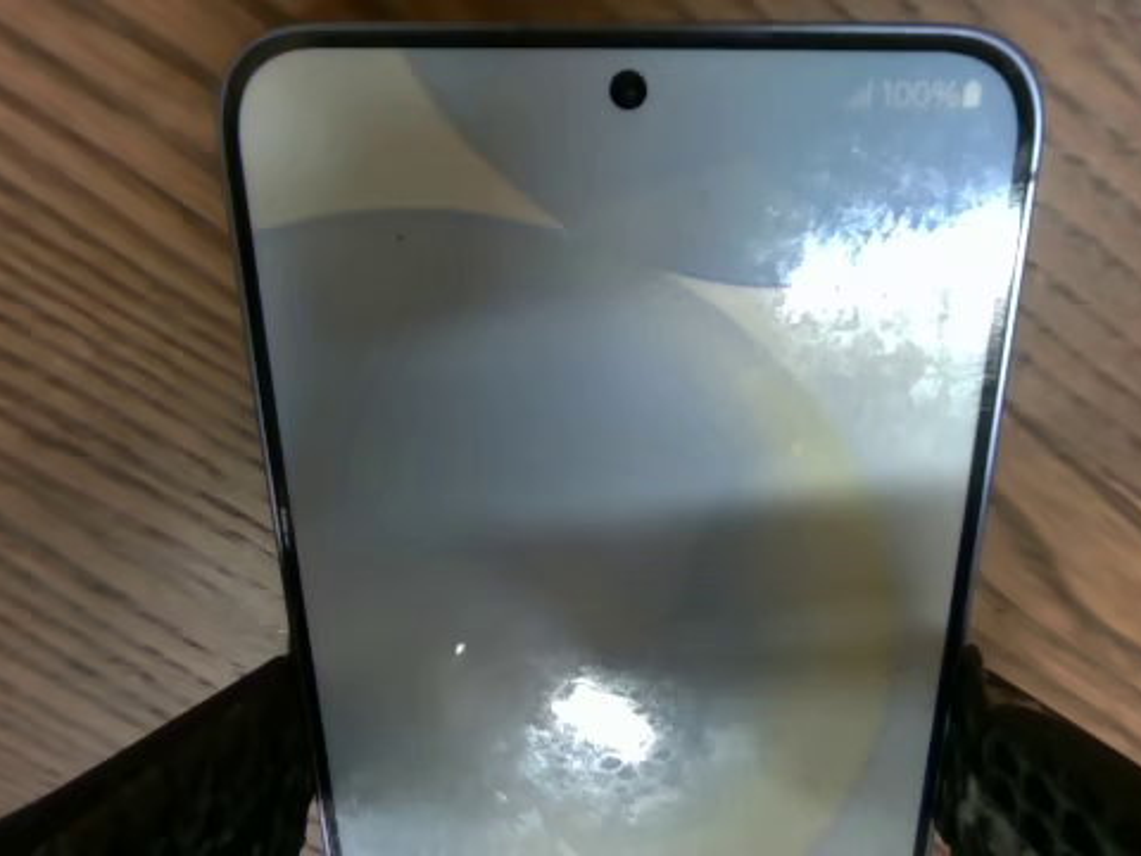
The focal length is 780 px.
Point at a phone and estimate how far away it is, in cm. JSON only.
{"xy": [631, 250], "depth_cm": 7.3}
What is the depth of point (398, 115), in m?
0.070
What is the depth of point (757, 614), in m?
0.085
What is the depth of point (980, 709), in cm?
8.7
